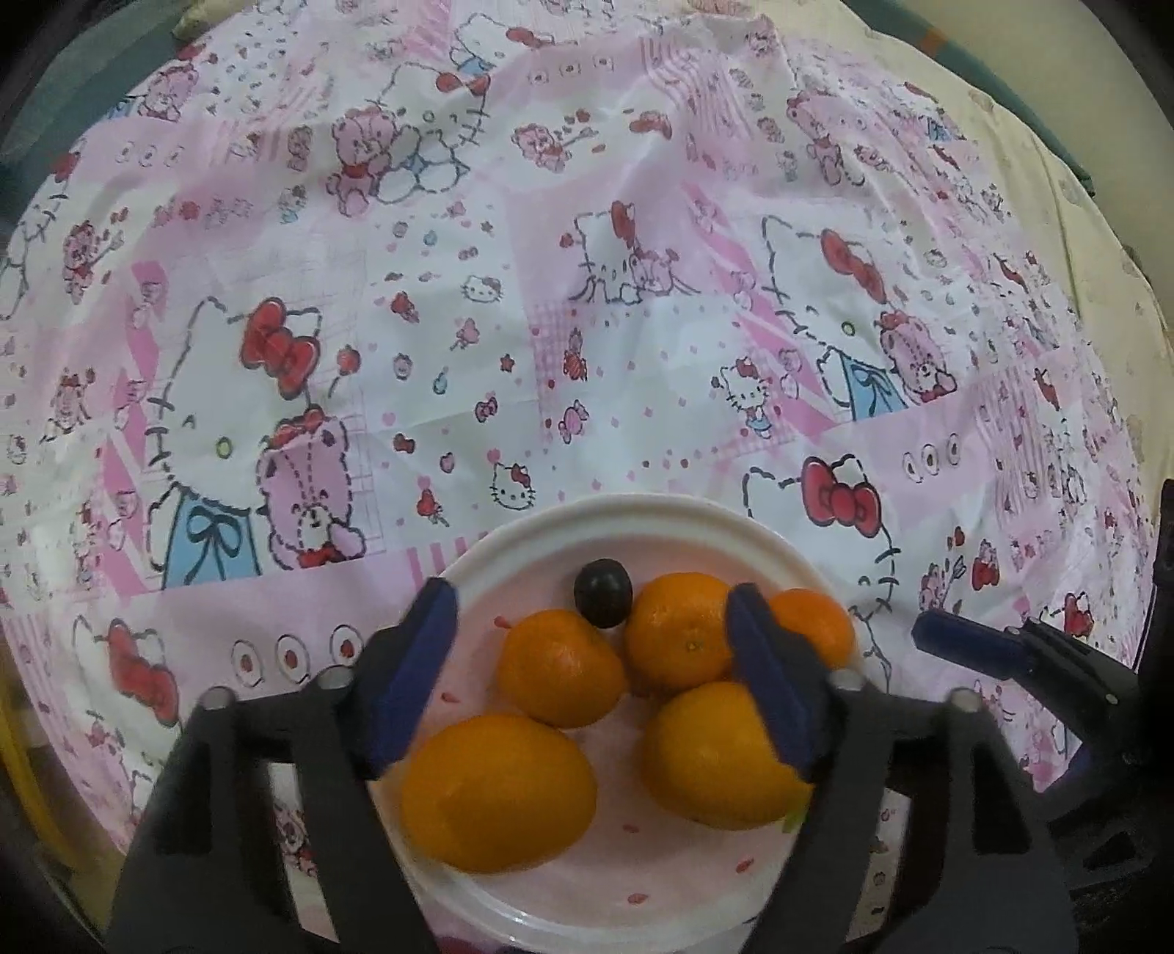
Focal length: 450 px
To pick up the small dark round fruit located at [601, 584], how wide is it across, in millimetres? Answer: Best guess: 21 mm.
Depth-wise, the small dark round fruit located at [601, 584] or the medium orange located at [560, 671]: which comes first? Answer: The medium orange is nearer.
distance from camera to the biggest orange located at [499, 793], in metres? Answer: 0.098 m, roughly.
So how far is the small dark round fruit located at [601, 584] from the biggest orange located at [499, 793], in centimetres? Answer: 8.0 cm or so.
